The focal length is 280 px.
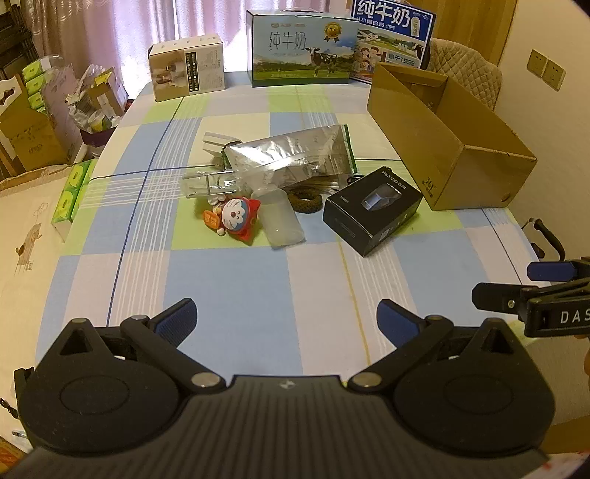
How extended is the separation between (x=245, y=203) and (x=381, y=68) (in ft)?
1.396

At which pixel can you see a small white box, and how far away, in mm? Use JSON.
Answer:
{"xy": [186, 66], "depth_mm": 536}

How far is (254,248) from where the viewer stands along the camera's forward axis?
0.343 meters

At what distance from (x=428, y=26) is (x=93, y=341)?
83.6 cm

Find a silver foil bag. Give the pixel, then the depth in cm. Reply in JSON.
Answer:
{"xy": [291, 158], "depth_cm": 36.9}

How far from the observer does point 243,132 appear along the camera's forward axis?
1.654 ft

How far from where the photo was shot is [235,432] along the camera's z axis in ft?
0.141

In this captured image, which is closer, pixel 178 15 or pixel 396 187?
pixel 396 187

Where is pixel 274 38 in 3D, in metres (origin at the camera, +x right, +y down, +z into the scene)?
(-0.032, -0.469, 0.534)

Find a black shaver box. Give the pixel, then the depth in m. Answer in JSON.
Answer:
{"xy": [372, 210], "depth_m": 0.332}

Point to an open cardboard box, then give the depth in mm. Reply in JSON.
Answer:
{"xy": [443, 147], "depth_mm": 348}

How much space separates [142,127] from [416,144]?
1.823ft

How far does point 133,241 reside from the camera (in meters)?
0.337

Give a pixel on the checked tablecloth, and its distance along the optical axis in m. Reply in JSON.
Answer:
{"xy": [258, 287], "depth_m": 0.309}

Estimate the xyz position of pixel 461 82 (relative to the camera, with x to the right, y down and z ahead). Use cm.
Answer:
(61.5, -53.7, 71.7)

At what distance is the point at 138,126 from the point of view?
0.514m

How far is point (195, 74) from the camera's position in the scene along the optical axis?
0.563 m

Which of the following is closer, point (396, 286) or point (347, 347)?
point (347, 347)

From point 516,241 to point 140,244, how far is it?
0.617 m

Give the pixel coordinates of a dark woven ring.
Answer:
(306, 201)

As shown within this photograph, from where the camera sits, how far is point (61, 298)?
0.270m

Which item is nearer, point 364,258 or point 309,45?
point 364,258

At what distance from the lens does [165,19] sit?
1048 mm
